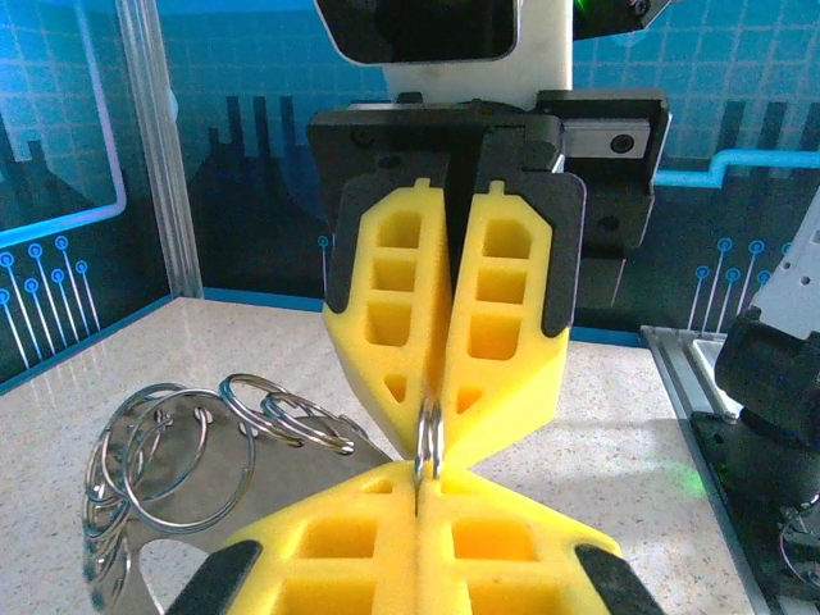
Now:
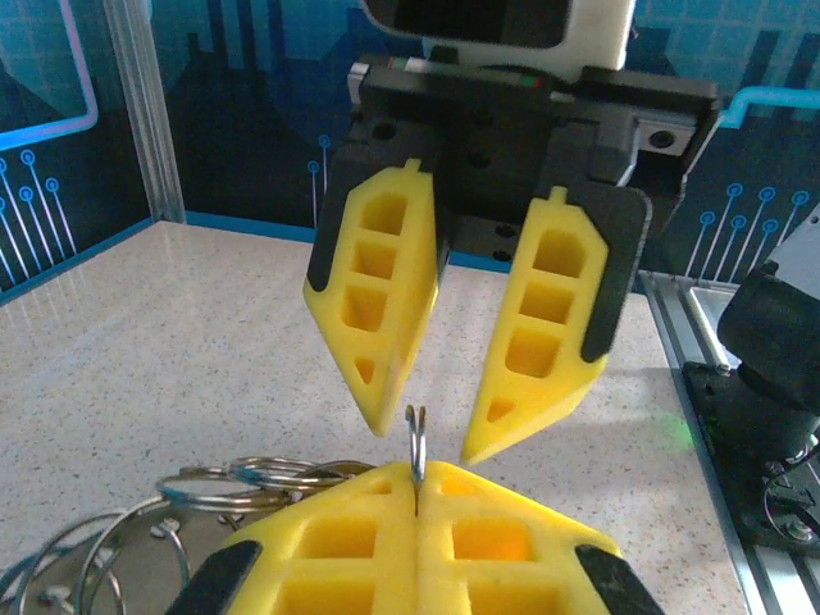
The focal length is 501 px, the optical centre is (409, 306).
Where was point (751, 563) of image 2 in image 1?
[774, 612]
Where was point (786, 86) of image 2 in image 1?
[758, 148]
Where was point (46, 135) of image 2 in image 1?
[79, 222]
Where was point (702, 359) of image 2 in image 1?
[709, 408]
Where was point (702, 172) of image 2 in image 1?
[691, 227]
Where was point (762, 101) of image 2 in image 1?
[739, 162]
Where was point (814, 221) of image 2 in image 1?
[786, 266]
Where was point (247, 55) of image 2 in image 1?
[262, 144]
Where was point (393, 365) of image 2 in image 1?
moved
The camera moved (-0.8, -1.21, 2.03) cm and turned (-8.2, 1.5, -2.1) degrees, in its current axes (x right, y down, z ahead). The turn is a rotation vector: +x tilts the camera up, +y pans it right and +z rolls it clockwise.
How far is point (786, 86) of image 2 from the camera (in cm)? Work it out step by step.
Same point in image 1: (758, 148)
Lens distortion: small
Corrected for the turn = (758, 148) rotated by (8.2, -1.5, 2.1) degrees = (765, 82)
Parallax in x = 765 - 786 = -21 px
Pixels from centre = 765 - 409 = 356 px
Depth = (focal length · move right - pixels from centre · move ahead) / parallax = (501 · (-0.8) - 356 · 2.03) / (-21) = (-400.8 - 722.68) / (-21) = -1123.48 / (-21) = 53.5 cm
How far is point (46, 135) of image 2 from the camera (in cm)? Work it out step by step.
Same point in image 1: (79, 222)
Lens distortion: small
Corrected for the turn = (79, 222) rotated by (8.2, -1.5, 2.1) degrees = (52, 130)
Parallax in x = 52 - 46 = 6 px, too small to triangulate
Estimated depth ≈ 60.3 cm
